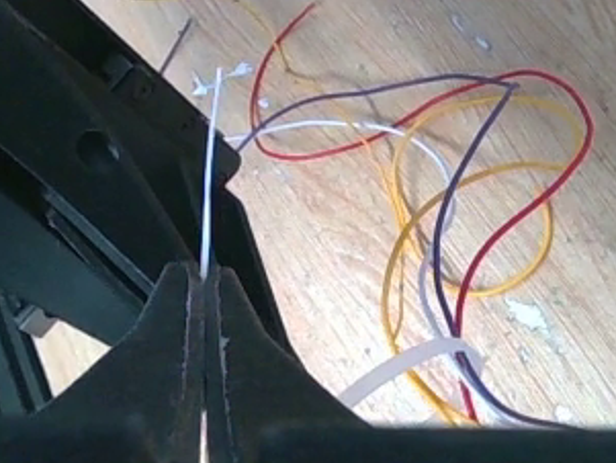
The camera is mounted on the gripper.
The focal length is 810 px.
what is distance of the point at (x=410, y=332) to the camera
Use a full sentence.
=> The estimated depth of the point at (x=410, y=332) from the camera is 32.6 centimetres.
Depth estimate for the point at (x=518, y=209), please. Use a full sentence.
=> The point at (x=518, y=209) appears at a camera distance of 30.5 centimetres.
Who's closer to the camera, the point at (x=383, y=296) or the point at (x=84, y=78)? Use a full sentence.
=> Looking at the point at (x=383, y=296) and the point at (x=84, y=78), what sits nearer the lens is the point at (x=84, y=78).
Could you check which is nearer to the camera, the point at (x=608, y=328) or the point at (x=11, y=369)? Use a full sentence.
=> Comparing the point at (x=608, y=328) with the point at (x=11, y=369), the nearer to the camera is the point at (x=608, y=328).
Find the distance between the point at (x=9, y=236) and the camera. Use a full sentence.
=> From the viewpoint of this photo, the point at (x=9, y=236) is 16.6 centimetres away.
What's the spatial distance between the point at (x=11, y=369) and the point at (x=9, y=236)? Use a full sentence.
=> A straight line from the point at (x=11, y=369) to the point at (x=9, y=236) would be 34.3 centimetres long.
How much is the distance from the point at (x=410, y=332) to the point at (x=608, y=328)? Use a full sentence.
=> From the point at (x=410, y=332) to the point at (x=608, y=328) it is 7.5 centimetres.
